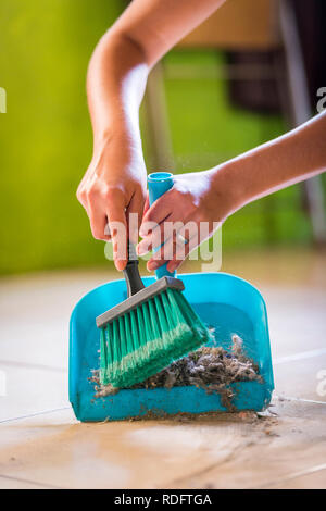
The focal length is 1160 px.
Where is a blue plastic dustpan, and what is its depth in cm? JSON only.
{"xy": [213, 310], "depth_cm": 133.6}
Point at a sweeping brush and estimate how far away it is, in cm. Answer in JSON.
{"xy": [147, 329], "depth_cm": 123.0}
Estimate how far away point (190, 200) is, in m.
1.202
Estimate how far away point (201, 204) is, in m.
1.209
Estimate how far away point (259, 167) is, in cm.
124.8
